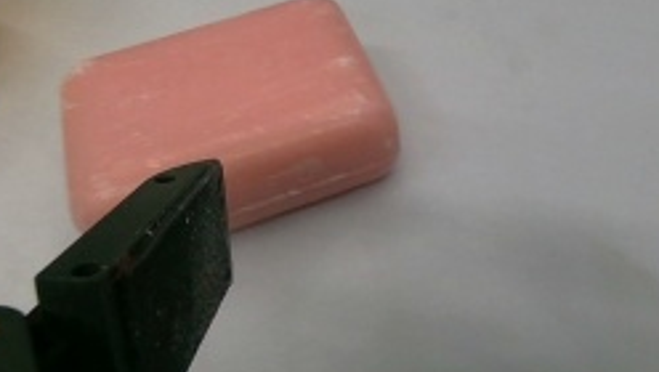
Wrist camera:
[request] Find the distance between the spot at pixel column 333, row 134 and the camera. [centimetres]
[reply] ~13.6 centimetres
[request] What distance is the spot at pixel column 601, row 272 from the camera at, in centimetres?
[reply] ~13.6 centimetres
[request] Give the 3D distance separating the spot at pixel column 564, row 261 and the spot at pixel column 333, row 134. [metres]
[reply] ~0.066 metres
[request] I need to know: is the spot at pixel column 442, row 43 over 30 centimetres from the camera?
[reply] no
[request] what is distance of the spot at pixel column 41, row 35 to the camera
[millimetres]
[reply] ~209 millimetres
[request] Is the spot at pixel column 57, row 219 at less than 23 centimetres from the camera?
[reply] yes
